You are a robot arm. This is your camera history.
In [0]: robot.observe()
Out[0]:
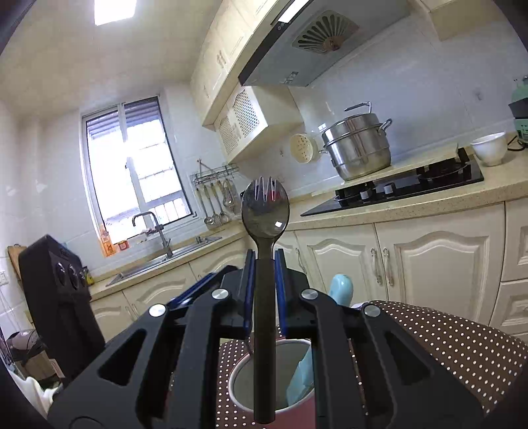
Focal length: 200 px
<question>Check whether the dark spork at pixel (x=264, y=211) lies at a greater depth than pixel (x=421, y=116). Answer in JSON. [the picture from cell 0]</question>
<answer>{"result": false}</answer>
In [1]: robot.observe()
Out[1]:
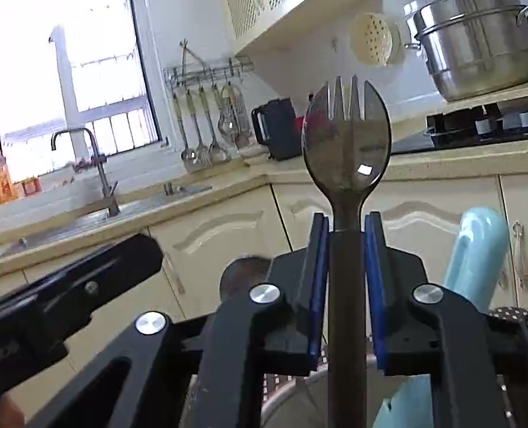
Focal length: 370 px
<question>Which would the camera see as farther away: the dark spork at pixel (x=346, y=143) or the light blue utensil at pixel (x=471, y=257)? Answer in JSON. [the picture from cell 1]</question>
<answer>{"result": "dark spork"}</answer>
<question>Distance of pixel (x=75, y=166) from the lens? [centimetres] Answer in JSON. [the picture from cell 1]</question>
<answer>{"result_cm": 132.9}</answer>
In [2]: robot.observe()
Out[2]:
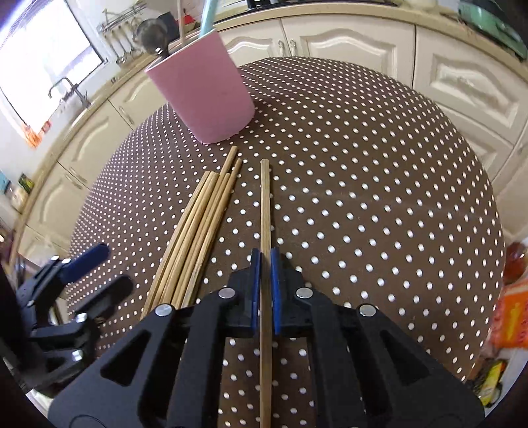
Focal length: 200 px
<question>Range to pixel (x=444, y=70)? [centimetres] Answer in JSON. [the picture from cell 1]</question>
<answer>{"result_cm": 72.8}</answer>
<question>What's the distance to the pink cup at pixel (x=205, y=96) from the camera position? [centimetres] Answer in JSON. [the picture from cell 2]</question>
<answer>{"result_cm": 16.3}</answer>
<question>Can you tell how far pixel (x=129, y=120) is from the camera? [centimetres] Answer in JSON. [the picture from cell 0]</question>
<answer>{"result_cm": 153.8}</answer>
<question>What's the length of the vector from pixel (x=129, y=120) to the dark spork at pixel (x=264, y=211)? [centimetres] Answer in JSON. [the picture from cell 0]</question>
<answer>{"result_cm": 209.9}</answer>
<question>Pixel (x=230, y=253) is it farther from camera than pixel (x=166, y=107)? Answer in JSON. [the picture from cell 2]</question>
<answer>{"result": false}</answer>
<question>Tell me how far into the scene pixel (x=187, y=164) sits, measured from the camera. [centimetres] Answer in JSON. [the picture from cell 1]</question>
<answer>{"result_cm": 167.2}</answer>
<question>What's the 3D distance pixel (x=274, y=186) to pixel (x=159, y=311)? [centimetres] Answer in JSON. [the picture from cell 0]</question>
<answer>{"result_cm": 10.7}</answer>
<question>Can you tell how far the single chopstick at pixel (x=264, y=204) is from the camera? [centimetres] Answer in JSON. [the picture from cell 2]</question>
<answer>{"result_cm": 14.6}</answer>
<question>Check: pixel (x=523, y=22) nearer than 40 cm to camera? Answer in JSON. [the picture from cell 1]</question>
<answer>{"result": false}</answer>
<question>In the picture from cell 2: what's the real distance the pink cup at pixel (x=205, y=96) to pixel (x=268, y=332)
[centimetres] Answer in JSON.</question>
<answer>{"result_cm": 19.3}</answer>
